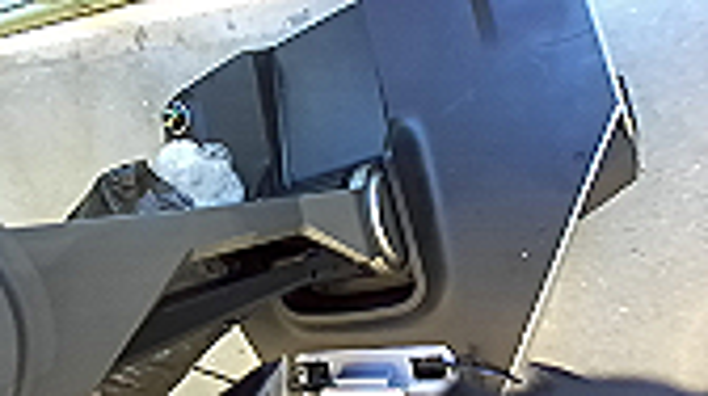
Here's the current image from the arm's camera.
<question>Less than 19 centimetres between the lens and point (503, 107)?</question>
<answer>no</answer>
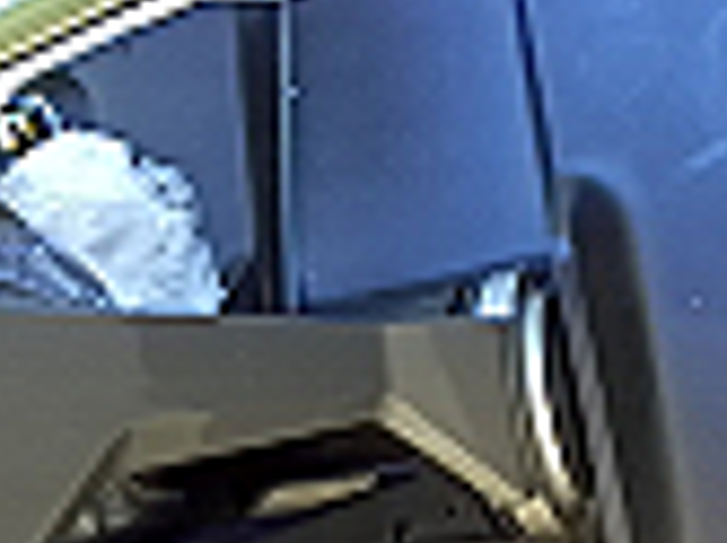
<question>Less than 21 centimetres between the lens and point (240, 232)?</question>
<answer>no</answer>
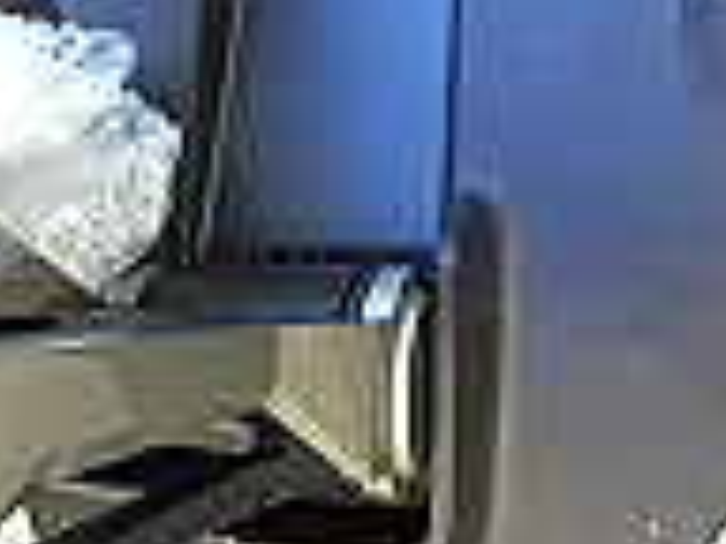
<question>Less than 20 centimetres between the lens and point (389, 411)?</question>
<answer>no</answer>
